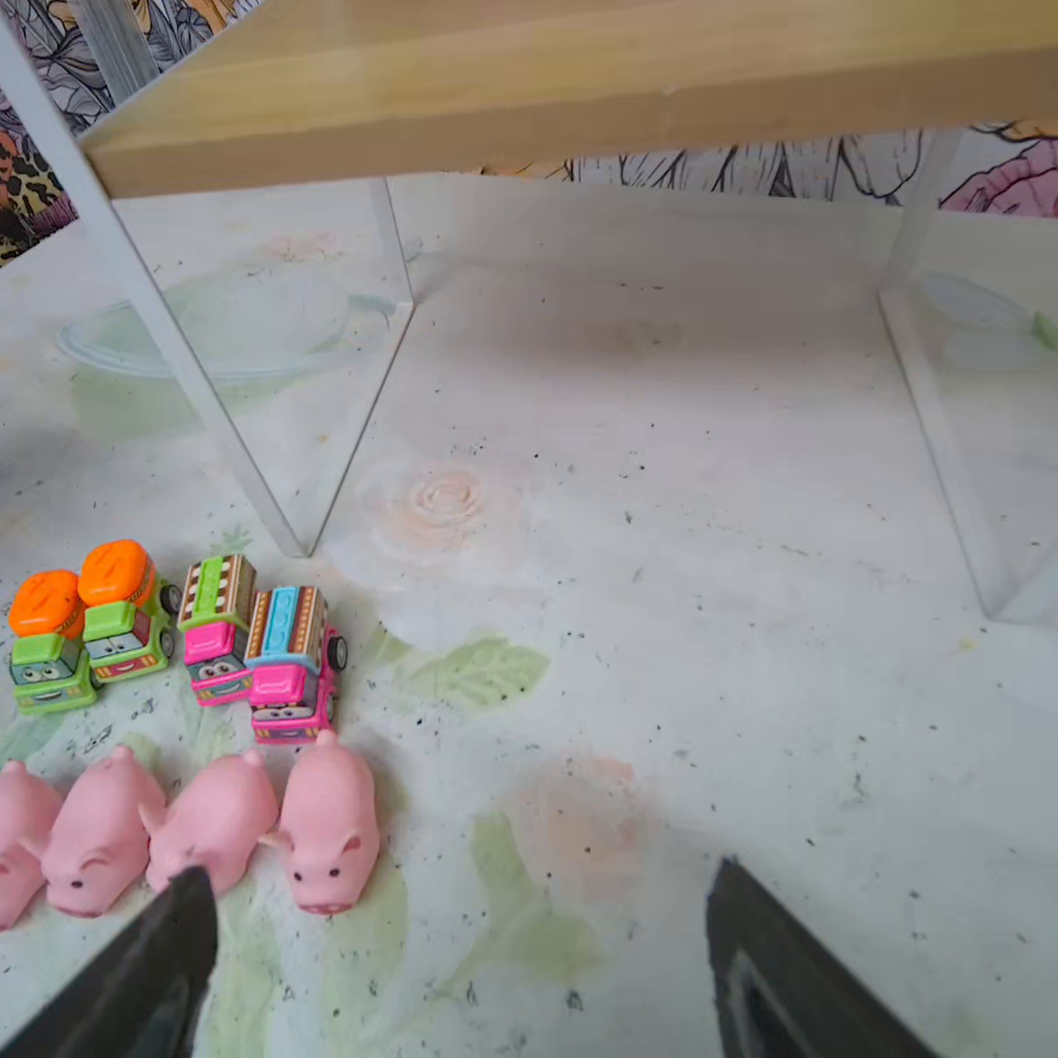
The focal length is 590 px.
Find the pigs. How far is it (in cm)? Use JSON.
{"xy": [328, 825], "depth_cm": 18.3}
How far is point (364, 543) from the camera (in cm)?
28.3
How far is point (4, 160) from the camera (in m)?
0.581
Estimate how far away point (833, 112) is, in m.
0.121
